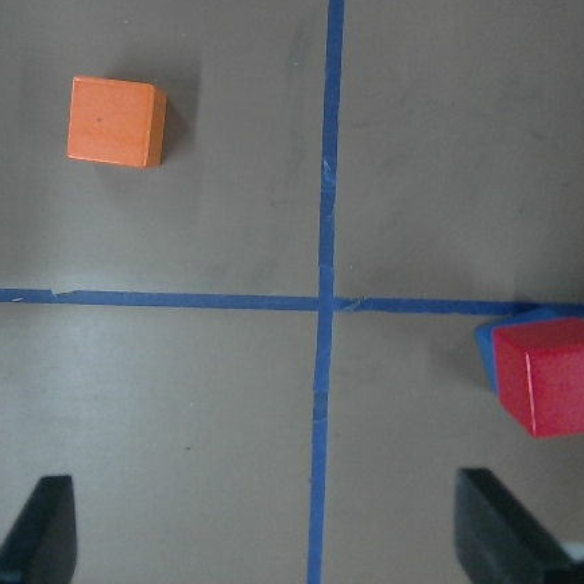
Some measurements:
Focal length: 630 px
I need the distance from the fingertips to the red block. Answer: That's about 23.7 cm.
